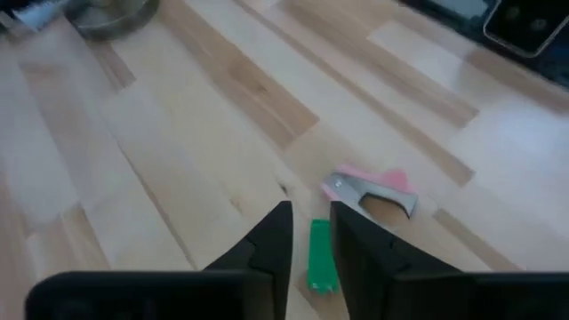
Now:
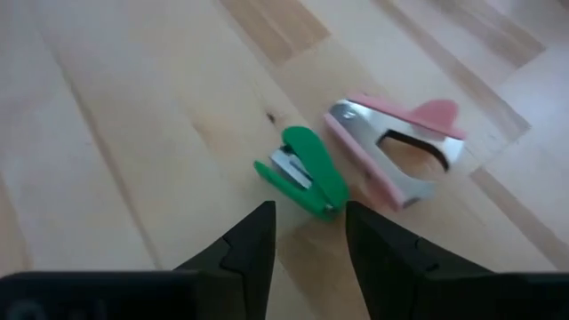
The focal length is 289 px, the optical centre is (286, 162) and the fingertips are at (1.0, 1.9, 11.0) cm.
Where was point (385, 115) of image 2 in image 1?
[363, 181]
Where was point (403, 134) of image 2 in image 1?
[376, 195]
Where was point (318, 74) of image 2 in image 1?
[314, 152]
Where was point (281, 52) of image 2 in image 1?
[285, 137]
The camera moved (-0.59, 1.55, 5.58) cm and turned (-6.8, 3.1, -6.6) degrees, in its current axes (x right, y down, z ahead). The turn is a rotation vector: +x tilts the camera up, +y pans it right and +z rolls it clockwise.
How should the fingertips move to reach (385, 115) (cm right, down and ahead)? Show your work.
Match in image 1: (363, 181)
Lens distortion: small
Corrected for the turn = (363, 181) rotated by (6.8, -3.1, 6.6) degrees = (346, 154)
Parallax in x = 346 - 385 = -39 px
Pixels from centre = 346 - 286 = 60 px
Depth = (focal length * move right - pixels from centre * move ahead) / parallax = (289 * (-0.59) - 60 * 5.58) / (-39) = (-170.51 - 334.8) / (-39) = -505.31 / (-39) = 13.0 cm
Right of the camera = (x - centre x) * depth / focal length = (385 - 286) * 13.0 / 289 = 4.5 cm
Down from the camera = (y - centre y) * depth / focal length = (115 - 162) * 13.0 / 289 = -2.1 cm
From the fingertips = (right, down, depth) - fingertips = (4.5, -2.1, 13.0) - (1.0, 1.9, 11.0) = (3.5, -4.0, 2.0) cm
Between the fingers? no
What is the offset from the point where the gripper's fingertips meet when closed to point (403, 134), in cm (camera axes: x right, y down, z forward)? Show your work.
Match in image 1: (376, 195)
Lens distortion: small
Corrected for the turn = (376, 195) rotated by (6.8, -3.1, 6.6) degrees = (356, 169)
Parallax in x = 356 - 403 = -47 px
Pixels from centre = 356 - 286 = 70 px
Depth = (focal length * move right - pixels from centre * move ahead) / parallax = (289 * (-0.59) - 70 * 5.58) / (-47) = (-170.51 - 390.6) / (-47) = -561.11 / (-47) = 11.9 cm
Right of the camera = (x - centre x) * depth / focal length = (403 - 286) * 11.9 / 289 = 4.8 cm
Down from the camera = (y - centre y) * depth / focal length = (134 - 162) * 11.9 / 289 = -1.2 cm
From the fingertips = (right, down, depth) - fingertips = (4.8, -1.2, 11.9) - (1.0, 1.9, 11.0) = (3.8, -3.1, 0.9) cm
Between the fingers? no
